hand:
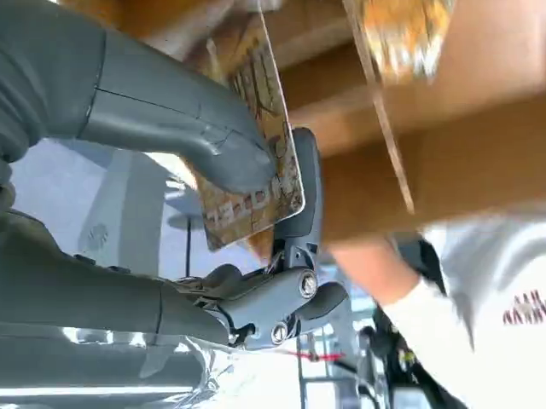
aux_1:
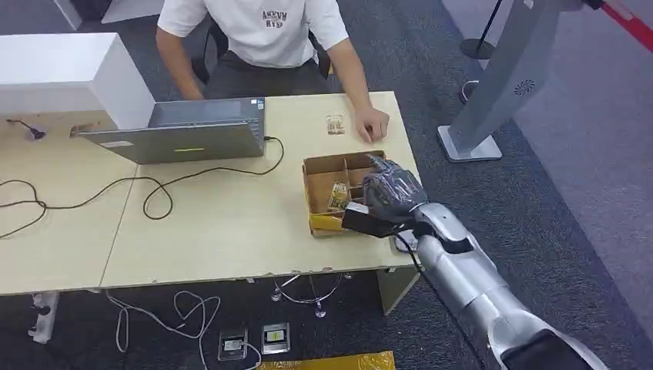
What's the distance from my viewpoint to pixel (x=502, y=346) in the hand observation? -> about 711 mm
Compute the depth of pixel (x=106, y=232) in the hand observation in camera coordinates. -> about 1255 mm
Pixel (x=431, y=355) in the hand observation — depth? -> about 725 mm
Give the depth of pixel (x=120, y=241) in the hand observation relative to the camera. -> about 1221 mm
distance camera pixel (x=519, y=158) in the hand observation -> about 190 mm
